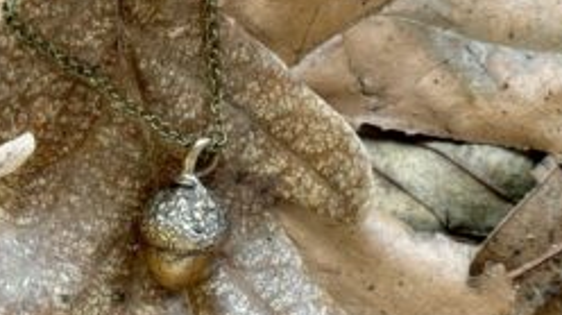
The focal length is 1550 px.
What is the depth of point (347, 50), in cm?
22.3
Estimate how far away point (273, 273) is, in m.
0.214
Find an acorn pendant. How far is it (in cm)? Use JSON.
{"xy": [182, 230], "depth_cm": 20.4}
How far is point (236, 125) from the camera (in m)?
0.213
